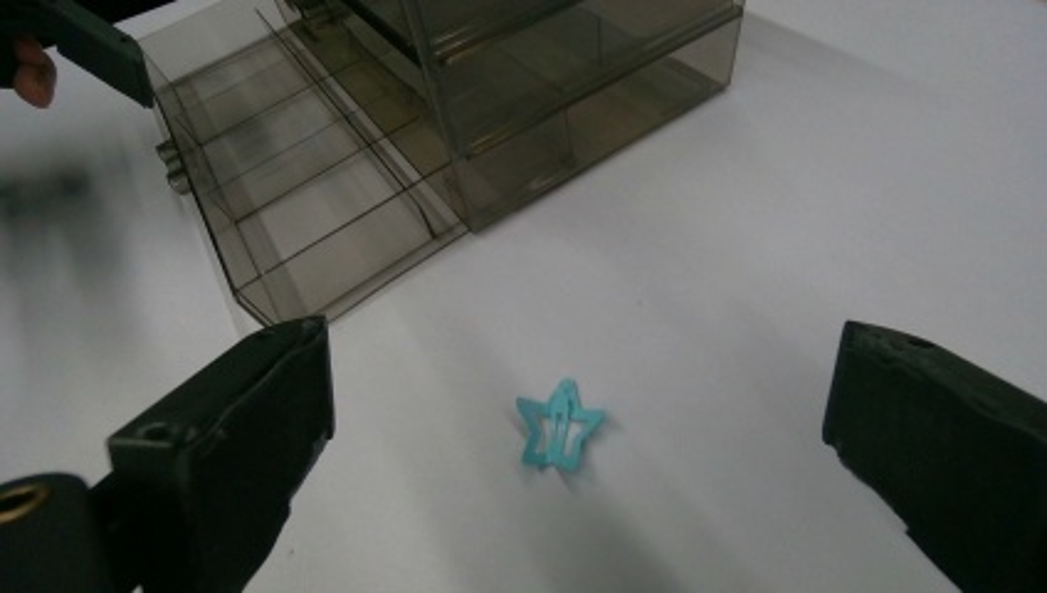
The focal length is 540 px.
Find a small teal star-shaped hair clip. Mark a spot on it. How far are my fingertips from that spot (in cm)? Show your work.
Where the fingertips would meet: pixel (565, 327), depth ≈ 11.2 cm
Small teal star-shaped hair clip: pixel (561, 411), depth ≈ 15.4 cm
Ahead = object depth - fingertip depth = 15.4 - 11.2 = 4.2 cm
Right of the fingertips ≈ 0.2 cm
Down from the fingertips ≈ 2.6 cm
Total distance = √(ahead² + right² + down²) = √(4.2² + 0.2² + 2.6²) = 4.9 cm
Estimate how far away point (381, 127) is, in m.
0.253
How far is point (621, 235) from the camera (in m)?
0.192
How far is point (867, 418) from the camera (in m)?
0.080
